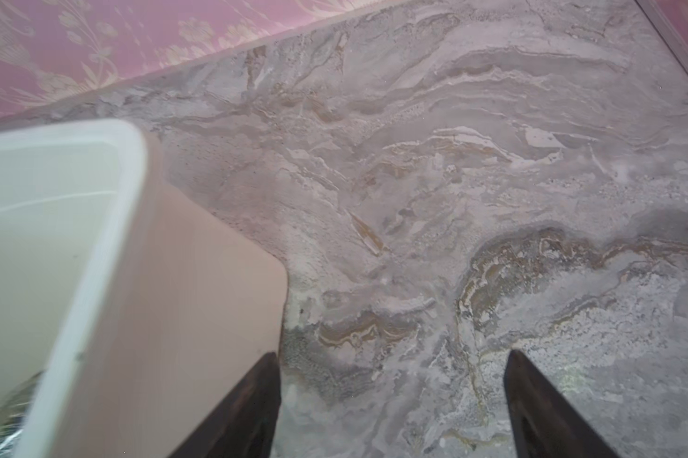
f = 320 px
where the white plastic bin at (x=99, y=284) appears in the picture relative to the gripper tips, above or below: Above
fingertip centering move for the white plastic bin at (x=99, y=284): Left: 110 millimetres; up: 5 millimetres
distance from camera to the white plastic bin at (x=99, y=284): 119 millimetres
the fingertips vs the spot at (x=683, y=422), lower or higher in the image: Higher
